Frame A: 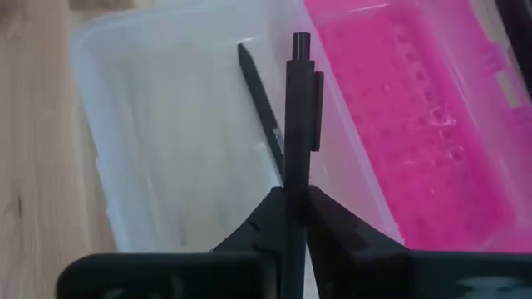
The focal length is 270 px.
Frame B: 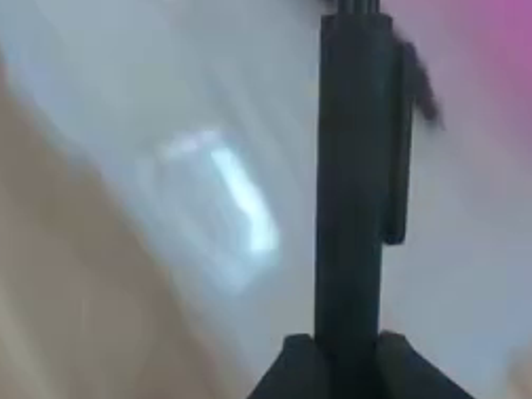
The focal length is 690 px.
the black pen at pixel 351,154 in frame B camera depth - 98 millimeters
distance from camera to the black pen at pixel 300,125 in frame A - 96 millimeters
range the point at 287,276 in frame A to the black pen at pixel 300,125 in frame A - 52 millimeters
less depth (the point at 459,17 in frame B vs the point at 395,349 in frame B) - the point at 395,349 in frame B
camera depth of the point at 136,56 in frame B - 189 millimeters
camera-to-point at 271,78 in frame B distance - 197 millimeters
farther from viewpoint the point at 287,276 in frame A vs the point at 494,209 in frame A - the point at 494,209 in frame A
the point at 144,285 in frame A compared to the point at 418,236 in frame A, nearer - the point at 144,285 in frame A
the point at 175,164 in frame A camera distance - 166 millimeters
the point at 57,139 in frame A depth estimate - 158 millimeters
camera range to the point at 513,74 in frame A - 196 millimeters
